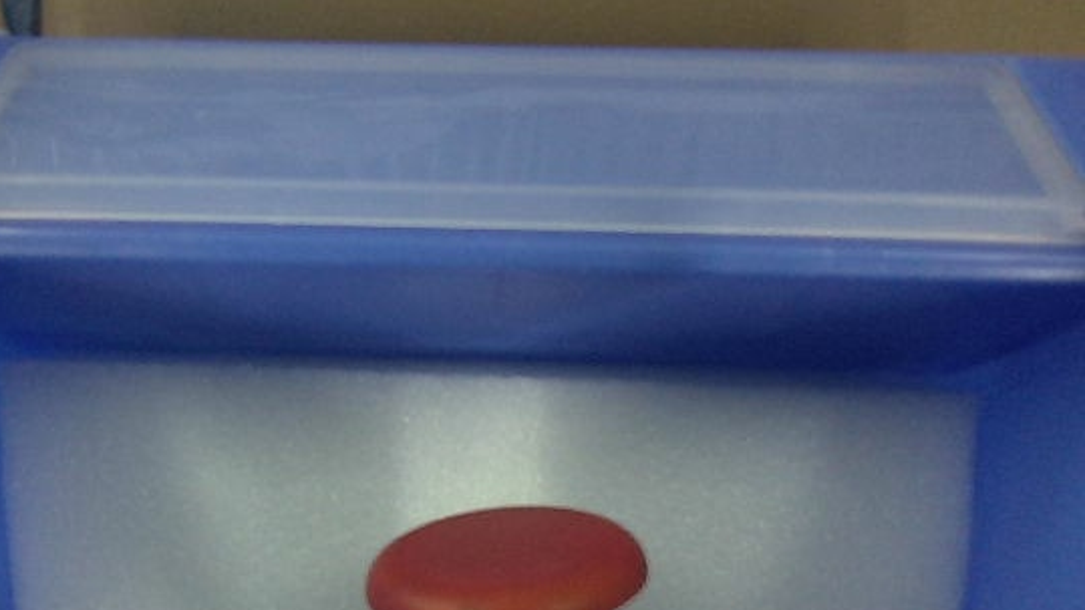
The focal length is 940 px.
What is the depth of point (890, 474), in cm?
16.5
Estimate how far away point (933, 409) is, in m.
0.163
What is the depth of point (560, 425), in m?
0.166
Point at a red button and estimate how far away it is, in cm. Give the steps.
Pixel: (506, 582)
Edge pixels: (367, 585), (643, 585)
Apparent size = 643 - 367 = 276 px
Actual size ≈ 4.0 cm
Depth = focal length × actual size / apparent size = 940 × 4.0 / 276 = 13.6 cm
